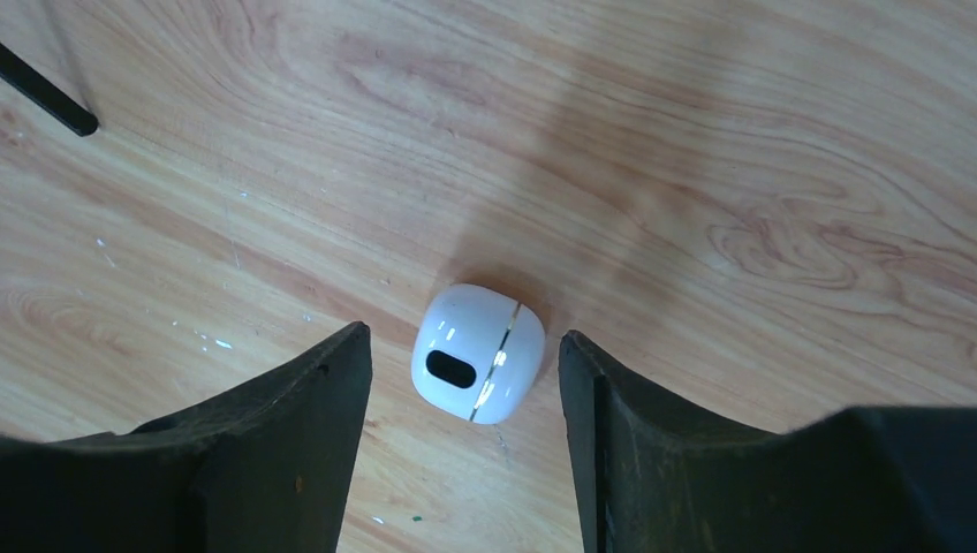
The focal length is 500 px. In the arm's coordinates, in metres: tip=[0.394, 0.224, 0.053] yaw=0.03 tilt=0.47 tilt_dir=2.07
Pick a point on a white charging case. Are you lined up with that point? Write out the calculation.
White charging case: pixel (476, 360)
Spot straight below the gripper: (479, 302)
Gap right in the image ≈ 0.000 m
Gap up in the image ≈ -0.019 m
Image right, in the arm's axes = (cos(yaw), sin(yaw)) = (cos(0.03), sin(0.03)) = (1.000, 0.030)
Image up, in the arm's axes = (-sin(yaw), cos(yaw)) = (-0.030, 1.000)
Move = gap right * image right + gap up * image up = 0.000 * (1.000, 0.030) + (-0.019) * (-0.030, 1.000) = (0.001, -0.019) m
Goal = tip + move = (0.394, 0.224) + (0.001, -0.019) = (0.395, 0.205) m
Length of the move = sqrt(0.001^2 + (-0.019)^2) = 0.019 m
Lined up (within 0.02 m)? 0.019 < 0.02, so yes
